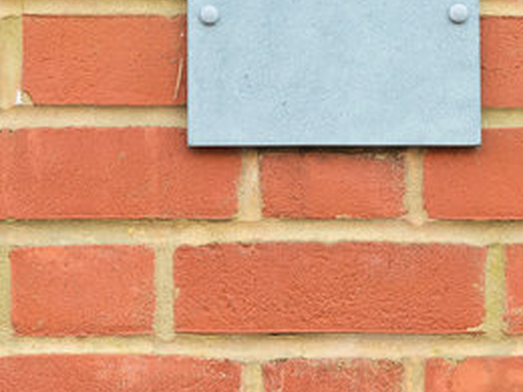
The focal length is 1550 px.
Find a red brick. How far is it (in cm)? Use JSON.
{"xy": [328, 288], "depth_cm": 109.5}
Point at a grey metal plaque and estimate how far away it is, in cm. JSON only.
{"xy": [332, 15], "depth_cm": 108.5}
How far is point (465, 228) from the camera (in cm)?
109.8
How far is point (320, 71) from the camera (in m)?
1.085
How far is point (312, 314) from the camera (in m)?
1.095
